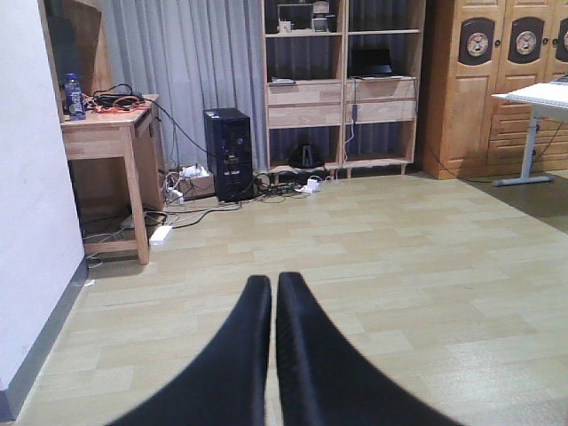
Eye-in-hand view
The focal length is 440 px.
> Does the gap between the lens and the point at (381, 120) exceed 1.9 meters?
Yep
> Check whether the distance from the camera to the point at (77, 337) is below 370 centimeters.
Yep
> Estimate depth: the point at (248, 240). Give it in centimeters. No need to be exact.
244 centimeters
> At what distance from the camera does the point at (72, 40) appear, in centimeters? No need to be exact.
231 centimeters
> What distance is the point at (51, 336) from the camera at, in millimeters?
1617 millimeters
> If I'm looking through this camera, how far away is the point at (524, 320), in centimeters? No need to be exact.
168 centimeters
